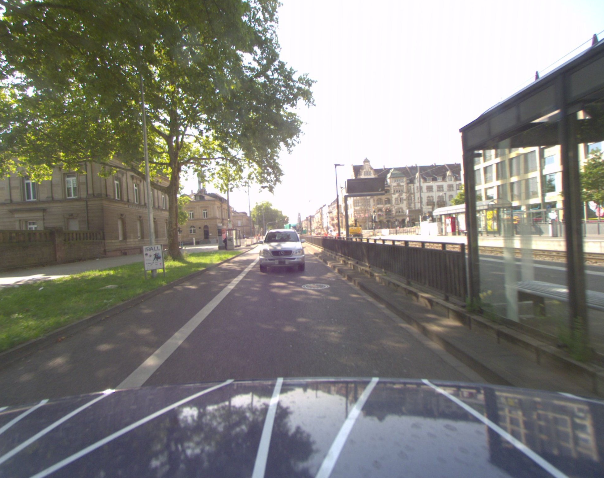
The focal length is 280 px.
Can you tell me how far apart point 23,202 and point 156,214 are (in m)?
12.2

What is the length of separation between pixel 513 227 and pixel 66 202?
97.8ft

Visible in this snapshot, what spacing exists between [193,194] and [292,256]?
212ft

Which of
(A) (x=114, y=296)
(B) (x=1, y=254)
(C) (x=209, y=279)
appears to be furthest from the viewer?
(B) (x=1, y=254)

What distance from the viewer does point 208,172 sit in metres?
24.8

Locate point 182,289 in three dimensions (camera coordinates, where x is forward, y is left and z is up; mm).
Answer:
(8753, 3859, -1607)

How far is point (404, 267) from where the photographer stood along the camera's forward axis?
625 cm

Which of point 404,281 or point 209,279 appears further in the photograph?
point 209,279

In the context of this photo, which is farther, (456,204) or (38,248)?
(456,204)

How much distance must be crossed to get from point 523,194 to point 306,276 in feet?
24.9

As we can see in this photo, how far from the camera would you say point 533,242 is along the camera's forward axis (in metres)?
4.09

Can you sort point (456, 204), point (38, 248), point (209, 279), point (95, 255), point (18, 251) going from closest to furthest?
point (209, 279) → point (18, 251) → point (38, 248) → point (95, 255) → point (456, 204)

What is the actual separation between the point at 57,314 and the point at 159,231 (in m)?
30.5

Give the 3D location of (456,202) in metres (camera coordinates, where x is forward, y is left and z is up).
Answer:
(47.55, -24.66, 5.91)

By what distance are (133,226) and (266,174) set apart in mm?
16631

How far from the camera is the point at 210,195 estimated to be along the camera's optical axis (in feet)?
227

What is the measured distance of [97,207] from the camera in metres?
22.8

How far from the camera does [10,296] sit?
8.22 m

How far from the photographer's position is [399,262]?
6.52 m

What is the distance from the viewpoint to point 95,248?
21822 mm

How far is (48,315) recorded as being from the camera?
18.3ft

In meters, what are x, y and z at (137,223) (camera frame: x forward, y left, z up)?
(28.31, 17.46, 1.68)
